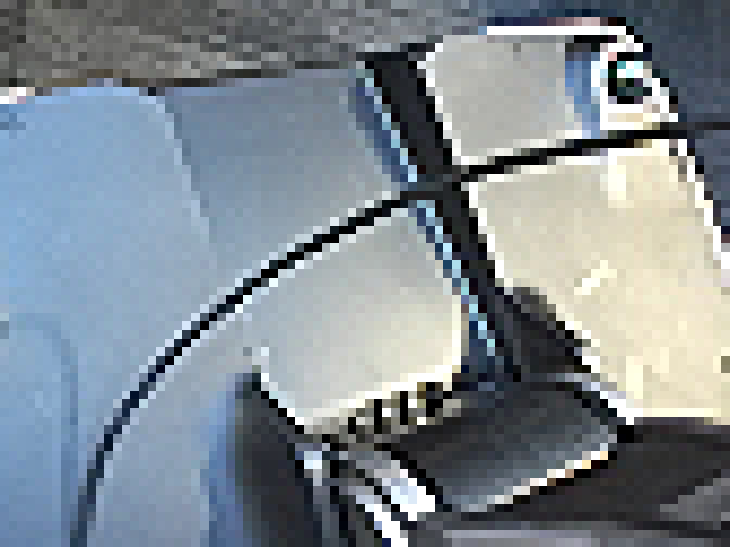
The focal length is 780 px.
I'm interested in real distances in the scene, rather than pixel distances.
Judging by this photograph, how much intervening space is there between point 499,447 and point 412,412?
0.354ft

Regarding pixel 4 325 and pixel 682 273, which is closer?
pixel 4 325

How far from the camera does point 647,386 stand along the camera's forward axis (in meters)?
0.599

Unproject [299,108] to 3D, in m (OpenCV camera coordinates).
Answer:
(-0.049, -0.119, 0.572)

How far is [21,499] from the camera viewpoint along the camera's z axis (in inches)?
14.63

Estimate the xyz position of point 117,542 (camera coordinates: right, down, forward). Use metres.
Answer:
(-0.133, 0.145, 0.398)

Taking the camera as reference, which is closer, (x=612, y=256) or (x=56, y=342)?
(x=56, y=342)

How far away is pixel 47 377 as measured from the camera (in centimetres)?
38.5

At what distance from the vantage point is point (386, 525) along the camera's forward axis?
37.7 centimetres

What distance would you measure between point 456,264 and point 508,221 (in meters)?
0.047

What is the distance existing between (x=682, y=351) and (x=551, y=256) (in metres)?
0.136

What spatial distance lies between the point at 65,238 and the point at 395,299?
0.750ft

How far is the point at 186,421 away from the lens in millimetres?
423

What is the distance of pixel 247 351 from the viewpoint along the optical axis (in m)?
0.450

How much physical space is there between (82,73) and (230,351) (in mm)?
416

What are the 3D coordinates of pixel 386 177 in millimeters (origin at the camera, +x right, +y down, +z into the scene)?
(14, -69, 583)

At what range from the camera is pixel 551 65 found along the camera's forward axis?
0.639 meters

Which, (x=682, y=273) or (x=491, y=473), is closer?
(x=491, y=473)

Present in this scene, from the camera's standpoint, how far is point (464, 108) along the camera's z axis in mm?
586

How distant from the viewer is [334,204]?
55.2 cm

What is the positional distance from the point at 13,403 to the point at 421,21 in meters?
0.718
